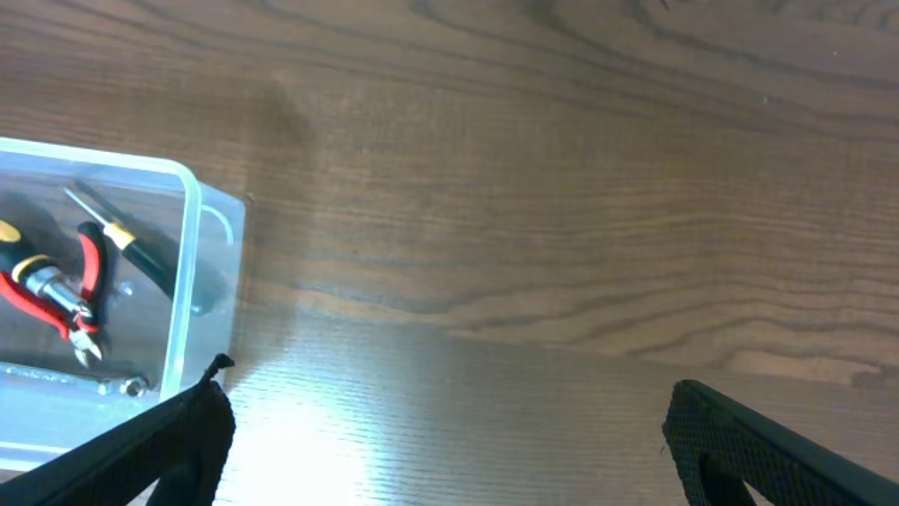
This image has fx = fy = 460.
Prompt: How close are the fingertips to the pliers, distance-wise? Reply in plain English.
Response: Right now, the pliers is 14.4 inches from the gripper tips.

